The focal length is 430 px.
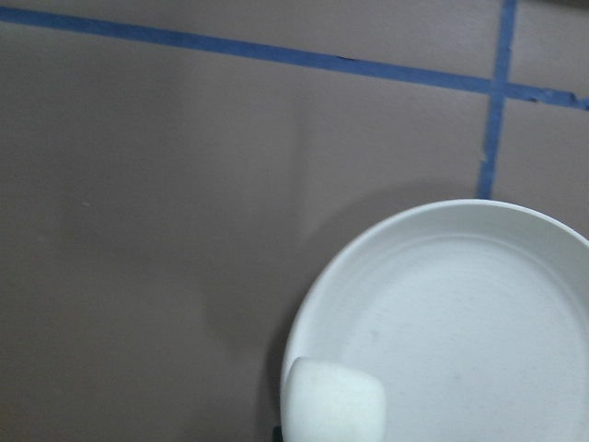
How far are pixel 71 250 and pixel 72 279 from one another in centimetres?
1.8

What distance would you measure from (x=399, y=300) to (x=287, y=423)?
0.419 feet

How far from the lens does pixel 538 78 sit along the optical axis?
10.60 inches

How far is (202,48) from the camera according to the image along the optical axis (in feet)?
0.884

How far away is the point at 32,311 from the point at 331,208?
0.625 ft

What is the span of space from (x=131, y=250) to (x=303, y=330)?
115mm

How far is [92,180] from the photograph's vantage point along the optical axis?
26.3 cm

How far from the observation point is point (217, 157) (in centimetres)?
26.4

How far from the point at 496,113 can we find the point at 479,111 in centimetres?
1.1

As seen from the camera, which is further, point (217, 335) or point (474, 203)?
point (217, 335)

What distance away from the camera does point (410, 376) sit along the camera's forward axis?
25.1 cm

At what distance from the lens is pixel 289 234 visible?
26.1 cm

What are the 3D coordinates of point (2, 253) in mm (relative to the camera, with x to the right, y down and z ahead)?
(-178, 18, 259)

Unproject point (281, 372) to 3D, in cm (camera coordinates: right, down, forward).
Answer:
(-0.8, 8.9, 25.5)

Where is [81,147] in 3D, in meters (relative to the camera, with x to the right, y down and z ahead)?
(-0.132, -0.047, 0.264)

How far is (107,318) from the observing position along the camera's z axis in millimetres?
257

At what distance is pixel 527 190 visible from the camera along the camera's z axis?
26.4 centimetres

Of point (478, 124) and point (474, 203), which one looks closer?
point (474, 203)

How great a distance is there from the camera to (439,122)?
267mm

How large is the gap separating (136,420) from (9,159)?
0.579 feet
